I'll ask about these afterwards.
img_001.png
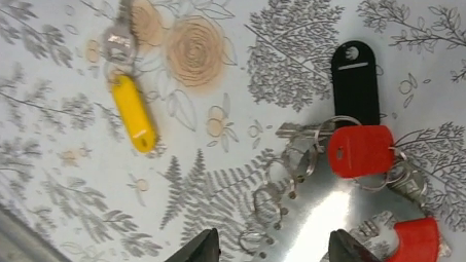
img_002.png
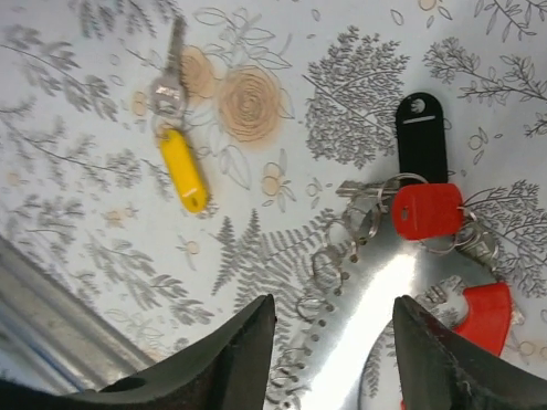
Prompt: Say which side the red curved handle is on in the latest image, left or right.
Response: right

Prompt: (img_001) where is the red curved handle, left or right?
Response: right

